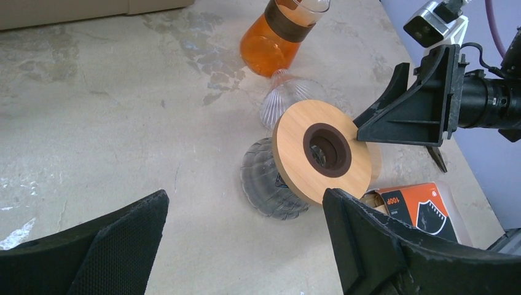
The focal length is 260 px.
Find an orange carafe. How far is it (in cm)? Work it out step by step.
Position in the image: (272, 40)
Opposite edges: (261, 15), (300, 42)
Size in pixels = √((300 - 261)² + (42 - 15)²) = 47 px
Real size ≈ 6.6 cm
Depth = focal length · real size / size in pixels = 260 · 6.6 / 47 = 36.5 cm
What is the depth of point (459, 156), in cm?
60.4
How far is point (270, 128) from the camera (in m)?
0.39
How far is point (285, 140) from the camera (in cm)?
25.7
